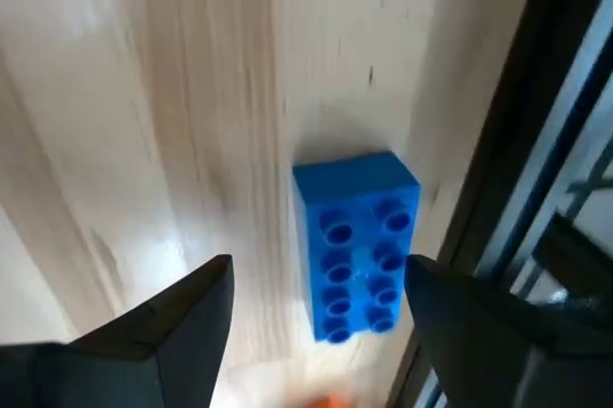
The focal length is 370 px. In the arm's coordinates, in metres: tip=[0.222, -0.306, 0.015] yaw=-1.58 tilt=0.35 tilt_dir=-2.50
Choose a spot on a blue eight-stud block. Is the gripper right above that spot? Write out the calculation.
Blue eight-stud block: at (356, 244)
Where the gripper would land: (325, 268)
Gap right in the picture ≈ 0.009 m
Gap up in the picture ≈ 0.008 m
Picture right, in the arm's axes = (cos(yaw), sin(yaw)) = (cos(-1.58), sin(-1.58)) = (-0.009, -1.000)
Picture up, in the arm's axes = (-sin(yaw), cos(yaw)) = (1.000, -0.009)
Move = gap right × picture right + gap up × picture up = 0.009 × (-0.009, -1.000) + 0.008 × (1.000, -0.009) = (0.008, -0.009) m
Goal = tip + move = (0.222, -0.306) + (0.008, -0.009) = (0.230, -0.315) m
Length of the move = √(0.008² + (-0.009)²) = 0.012 m
Lined up (within 0.02 m)? 0.012 < 0.02, so yes
